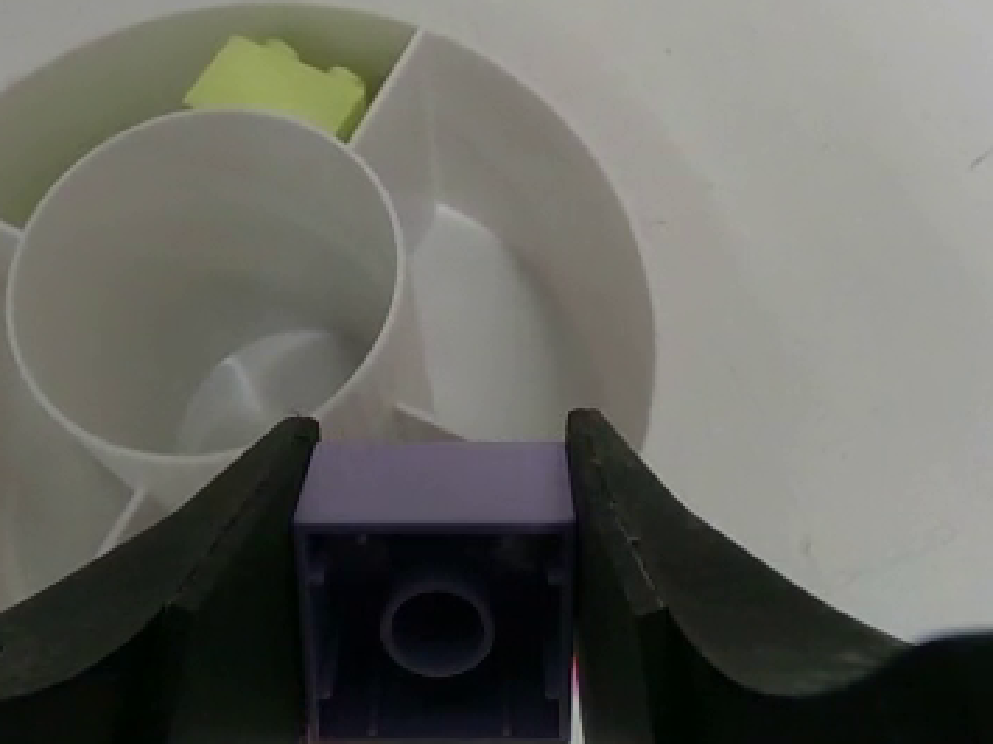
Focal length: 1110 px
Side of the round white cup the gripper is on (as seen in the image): right
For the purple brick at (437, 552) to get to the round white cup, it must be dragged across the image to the left.
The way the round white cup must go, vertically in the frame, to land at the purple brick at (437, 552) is down.
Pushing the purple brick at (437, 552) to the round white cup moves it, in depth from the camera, farther
